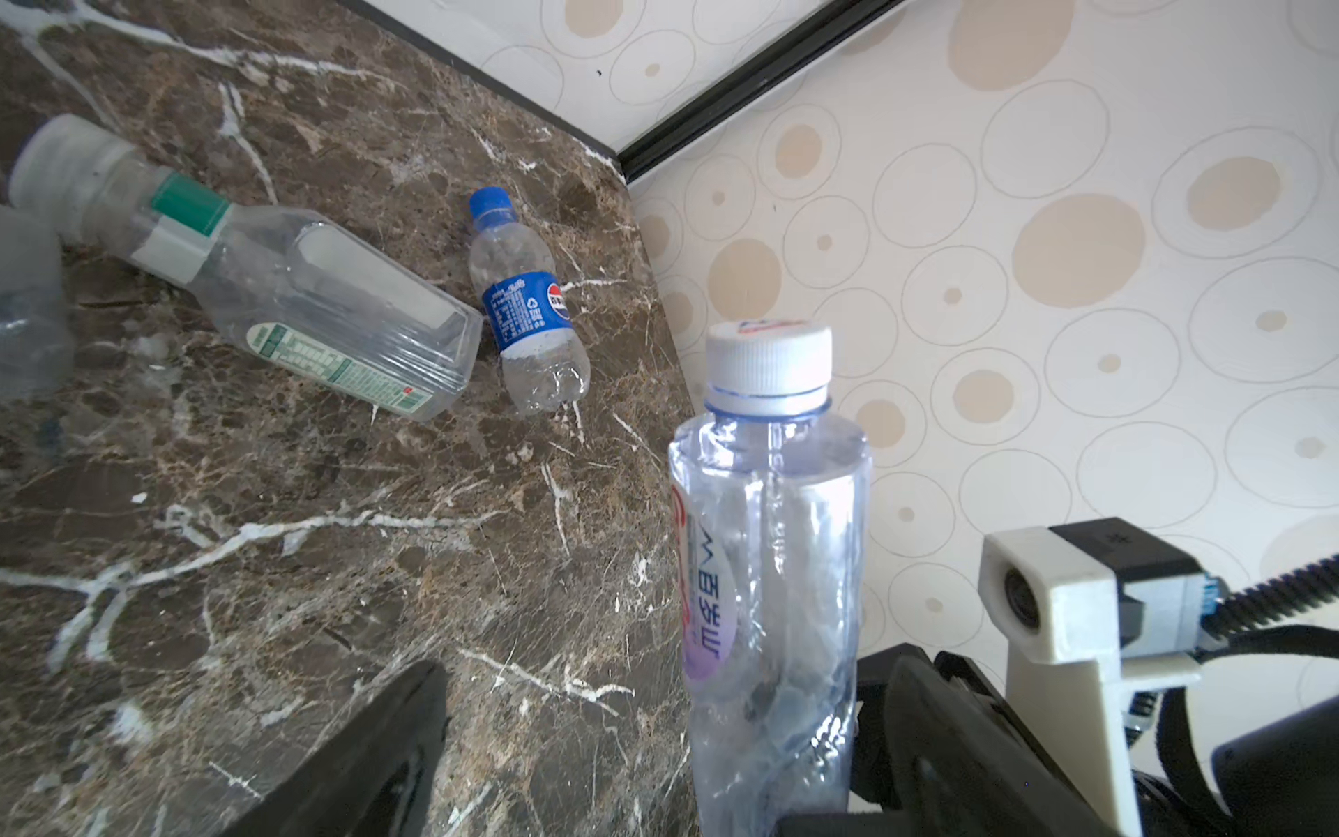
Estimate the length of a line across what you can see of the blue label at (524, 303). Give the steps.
Real size ≈ 4.0 cm
Endpoints: (515, 276), (534, 333)
Size in pixels = √((534 − 515)² + (333 − 276)²) = 60 px
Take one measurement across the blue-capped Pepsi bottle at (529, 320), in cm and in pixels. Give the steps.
Real size ≈ 15.9 cm
Endpoints: (485, 188), (558, 407)
Size in pixels = √((558 − 485)² + (407 − 188)²) = 231 px
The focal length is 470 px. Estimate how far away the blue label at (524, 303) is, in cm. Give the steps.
Depth = focal length × real size / size in pixels = 470 × 4.0 / 60 = 31.3 cm
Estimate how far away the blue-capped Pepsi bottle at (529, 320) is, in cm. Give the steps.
Depth = focal length × real size / size in pixels = 470 × 15.9 / 231 = 32.4 cm
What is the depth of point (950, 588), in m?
0.577
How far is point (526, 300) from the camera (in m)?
0.328
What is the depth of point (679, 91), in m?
0.587
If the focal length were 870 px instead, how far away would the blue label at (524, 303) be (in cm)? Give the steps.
Depth = focal length × real size / size in pixels = 870 × 4.0 / 60 = 58.0 cm
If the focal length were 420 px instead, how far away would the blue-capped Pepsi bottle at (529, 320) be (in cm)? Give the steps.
Depth = focal length × real size / size in pixels = 420 × 15.9 / 231 = 28.9 cm
